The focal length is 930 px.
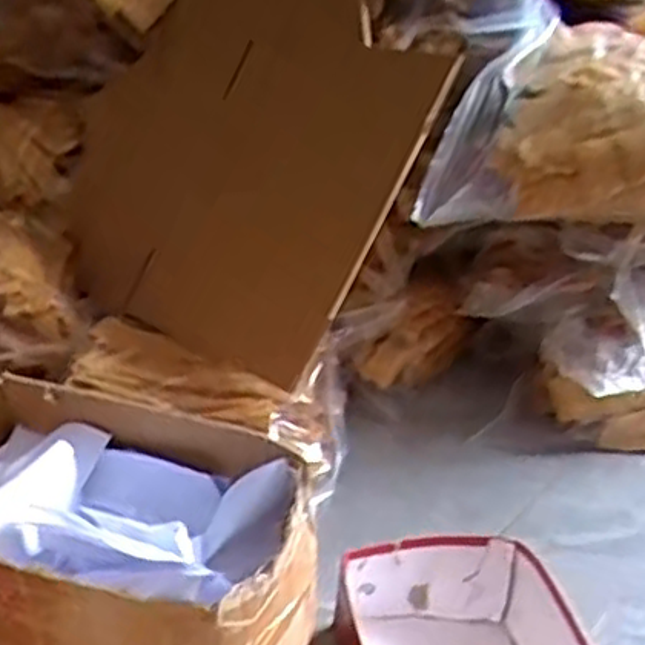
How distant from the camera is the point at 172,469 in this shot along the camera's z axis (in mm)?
826

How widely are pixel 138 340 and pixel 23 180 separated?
0.585 meters

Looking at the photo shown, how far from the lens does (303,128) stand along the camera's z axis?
4.992 ft

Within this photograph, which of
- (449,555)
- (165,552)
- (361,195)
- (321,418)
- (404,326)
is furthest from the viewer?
(361,195)

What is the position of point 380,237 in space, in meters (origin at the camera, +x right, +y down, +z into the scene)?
(0.086, -0.126, 1.450)

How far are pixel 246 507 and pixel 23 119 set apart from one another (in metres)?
1.208

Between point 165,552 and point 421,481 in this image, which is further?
point 421,481

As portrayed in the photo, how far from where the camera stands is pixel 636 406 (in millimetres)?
1227

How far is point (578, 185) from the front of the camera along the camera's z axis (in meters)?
1.156

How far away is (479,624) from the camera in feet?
3.346

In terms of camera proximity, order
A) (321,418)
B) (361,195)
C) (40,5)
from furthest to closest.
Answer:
1. (40,5)
2. (361,195)
3. (321,418)

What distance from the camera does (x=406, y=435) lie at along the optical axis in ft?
4.252

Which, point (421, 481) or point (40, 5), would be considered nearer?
point (421, 481)

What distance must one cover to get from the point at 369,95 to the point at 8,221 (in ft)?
1.902

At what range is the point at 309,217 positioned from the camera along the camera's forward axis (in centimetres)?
168.4

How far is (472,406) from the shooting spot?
1367 millimetres

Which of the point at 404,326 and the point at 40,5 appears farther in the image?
the point at 40,5

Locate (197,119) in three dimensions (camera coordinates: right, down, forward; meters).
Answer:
(-0.211, -0.336, 1.604)

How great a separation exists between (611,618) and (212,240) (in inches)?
41.13

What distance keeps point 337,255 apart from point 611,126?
2.190 feet

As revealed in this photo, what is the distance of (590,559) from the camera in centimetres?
109.1

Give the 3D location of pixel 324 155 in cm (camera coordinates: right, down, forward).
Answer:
(0.2, -26.3, 154.3)

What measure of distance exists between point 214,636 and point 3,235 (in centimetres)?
90.5
